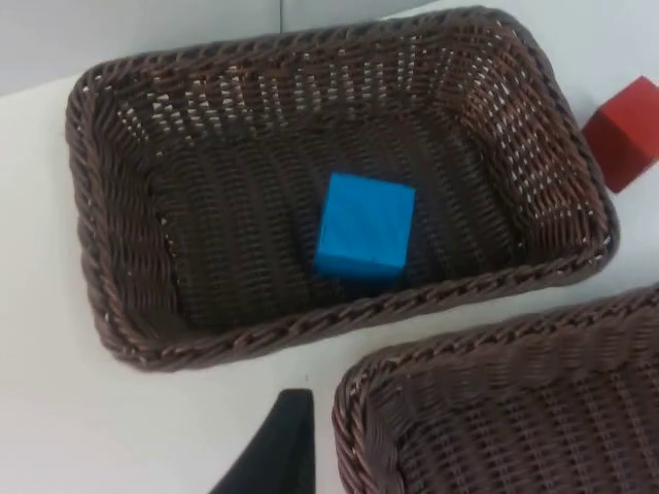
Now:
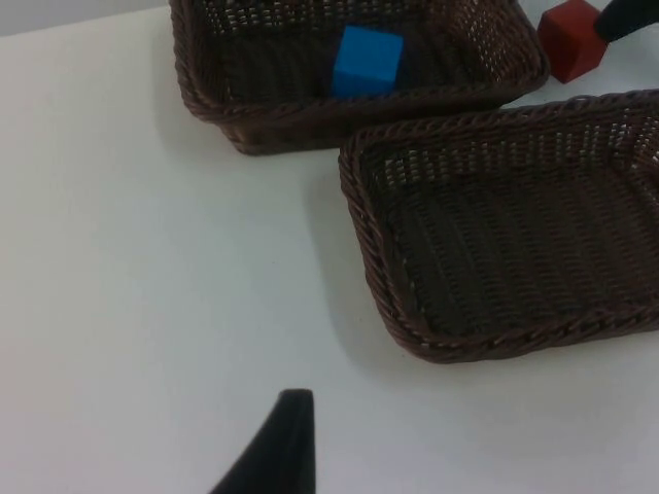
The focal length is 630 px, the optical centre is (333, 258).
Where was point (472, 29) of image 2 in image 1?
[499, 127]
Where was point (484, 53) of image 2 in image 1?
[518, 170]
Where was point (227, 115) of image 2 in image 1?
[166, 360]
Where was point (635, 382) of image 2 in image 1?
out of view
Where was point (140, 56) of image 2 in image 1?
[34, 173]
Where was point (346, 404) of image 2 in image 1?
out of view
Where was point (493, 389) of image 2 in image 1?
out of view
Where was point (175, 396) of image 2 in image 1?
out of view
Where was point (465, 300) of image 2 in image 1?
out of view
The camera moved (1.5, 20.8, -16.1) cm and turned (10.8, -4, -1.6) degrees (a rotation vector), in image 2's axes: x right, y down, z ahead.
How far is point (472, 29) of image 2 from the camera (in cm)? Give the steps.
Same point in image 1: (499, 127)
Lens distortion: small
Corrected for the turn = (499, 127) rotated by (-10.8, 4, 1.6) degrees = (545, 251)
Disparity in y = 251 - 29 = 222 px
Pixels from centre = 251 - 258 = -7 px
Depth = (focal length × move down - pixels from centre × move ahead) / disparity = (630 × 20.8 - (-7) × (-16.1)) / 222 = (13104 - 112.7) / 222 = 12991.3 / 222 = 58.5 cm
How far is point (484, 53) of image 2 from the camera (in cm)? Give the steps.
Same point in image 1: (518, 170)
Lens distortion: small
Corrected for the turn = (518, 170) rotated by (-10.8, 4, 1.6) degrees = (566, 295)
Disparity in y = 295 - 53 = 242 px
Pixels from centre = 295 - 258 = 37 px
Depth = (focal length × move down - pixels from centre × move ahead) / disparity = (630 × 20.8 - 37 × (-16.1)) / 242 = (13104 - (-595.7)) / 242 = 13699.7 / 242 = 56.6 cm
